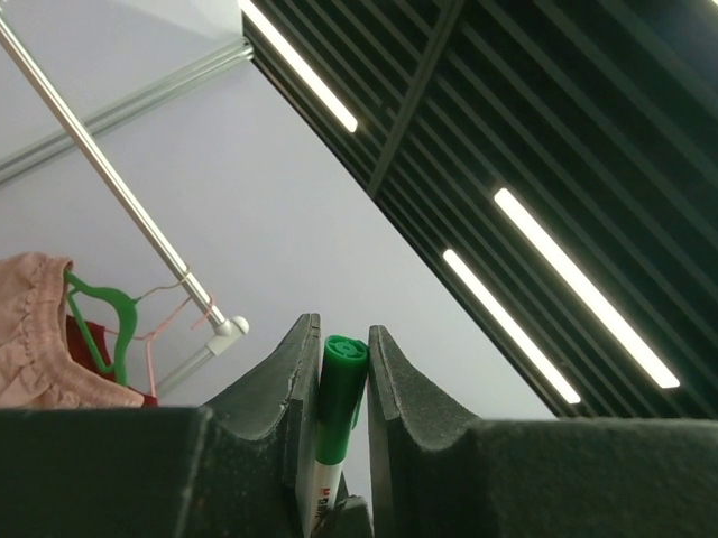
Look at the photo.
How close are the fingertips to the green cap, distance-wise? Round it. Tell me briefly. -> Around 2 cm, I'd say.
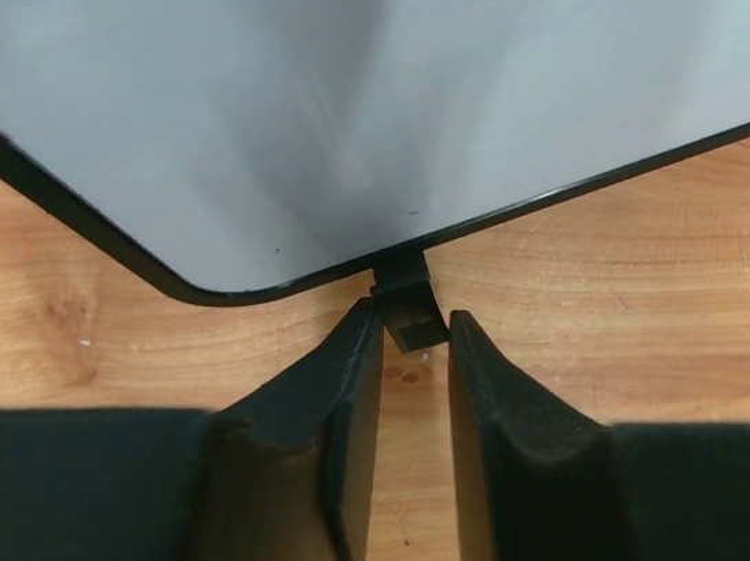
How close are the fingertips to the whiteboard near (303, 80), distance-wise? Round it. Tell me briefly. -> Around 8 cm, I'd say.
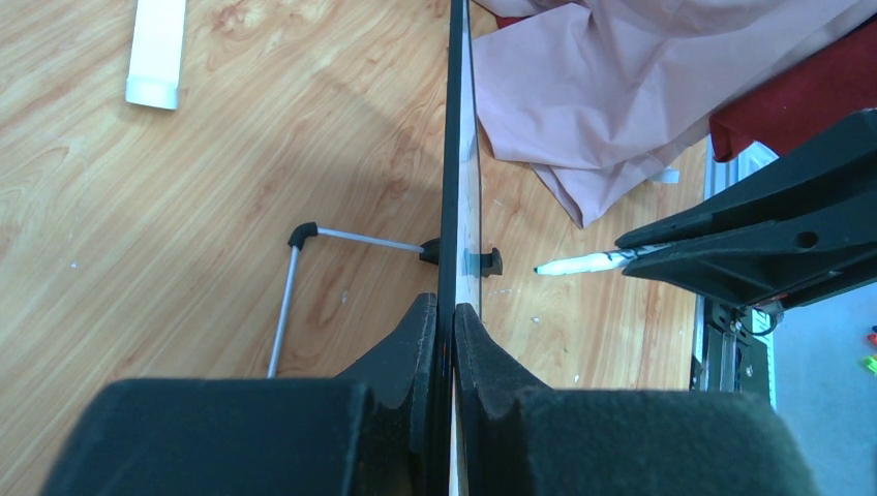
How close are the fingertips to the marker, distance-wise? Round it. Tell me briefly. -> Around 12 cm, I'd say.
